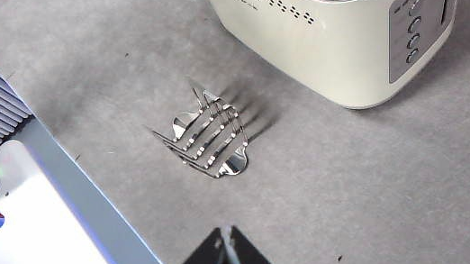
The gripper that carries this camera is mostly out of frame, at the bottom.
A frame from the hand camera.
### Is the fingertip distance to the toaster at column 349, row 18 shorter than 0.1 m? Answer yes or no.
no

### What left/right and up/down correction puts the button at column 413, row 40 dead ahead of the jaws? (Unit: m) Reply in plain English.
The in-plane displacement between the gripper axis and the button at column 413, row 40 amounts to 0.154 m to the right and 0.041 m up.

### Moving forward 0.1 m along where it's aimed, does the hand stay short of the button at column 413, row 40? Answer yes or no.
yes

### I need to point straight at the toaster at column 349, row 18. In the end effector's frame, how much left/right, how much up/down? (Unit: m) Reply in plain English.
The in-plane displacement from the gripper axis to the toaster at column 349, row 18 amounts to 0.086 m to the right and 0.061 m up.

